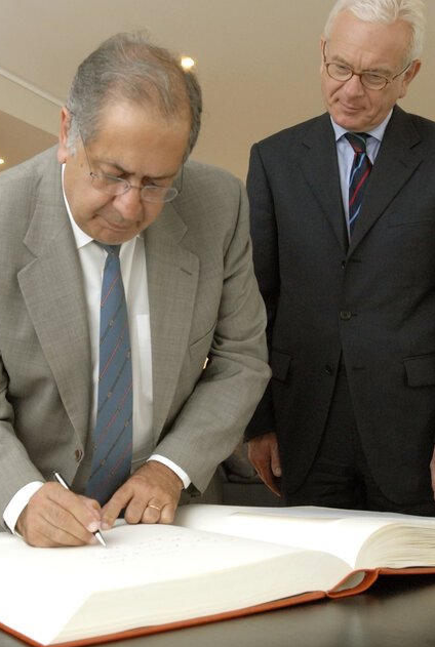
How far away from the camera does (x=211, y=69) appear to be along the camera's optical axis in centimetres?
640

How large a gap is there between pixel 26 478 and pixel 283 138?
1225 millimetres

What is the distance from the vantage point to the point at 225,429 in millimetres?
1486

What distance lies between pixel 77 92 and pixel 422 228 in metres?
0.96

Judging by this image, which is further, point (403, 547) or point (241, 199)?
point (241, 199)

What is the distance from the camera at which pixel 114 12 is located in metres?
5.49

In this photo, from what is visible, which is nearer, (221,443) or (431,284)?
(221,443)

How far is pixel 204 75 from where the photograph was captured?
6.51 metres

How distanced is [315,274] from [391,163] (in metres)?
0.32

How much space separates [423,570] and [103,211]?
2.34 ft

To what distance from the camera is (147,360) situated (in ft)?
4.93

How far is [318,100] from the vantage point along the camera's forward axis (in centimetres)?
710

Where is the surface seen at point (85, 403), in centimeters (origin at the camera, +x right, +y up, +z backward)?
(-22, -13, -140)

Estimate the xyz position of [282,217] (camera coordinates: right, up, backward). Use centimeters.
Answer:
(16, 26, -207)

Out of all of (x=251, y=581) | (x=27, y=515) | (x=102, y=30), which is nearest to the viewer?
(x=251, y=581)

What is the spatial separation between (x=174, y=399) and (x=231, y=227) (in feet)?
1.17

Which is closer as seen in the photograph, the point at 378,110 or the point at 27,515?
the point at 27,515

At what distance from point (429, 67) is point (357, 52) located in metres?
4.84

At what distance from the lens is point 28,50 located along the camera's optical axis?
5.99 metres

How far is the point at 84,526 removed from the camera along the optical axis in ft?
3.60

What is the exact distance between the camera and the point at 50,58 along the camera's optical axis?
6159 millimetres

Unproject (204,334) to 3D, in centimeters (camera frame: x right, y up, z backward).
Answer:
(-2, -2, -155)

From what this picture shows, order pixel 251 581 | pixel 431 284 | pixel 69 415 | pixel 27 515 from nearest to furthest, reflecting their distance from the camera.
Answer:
pixel 251 581
pixel 27 515
pixel 69 415
pixel 431 284
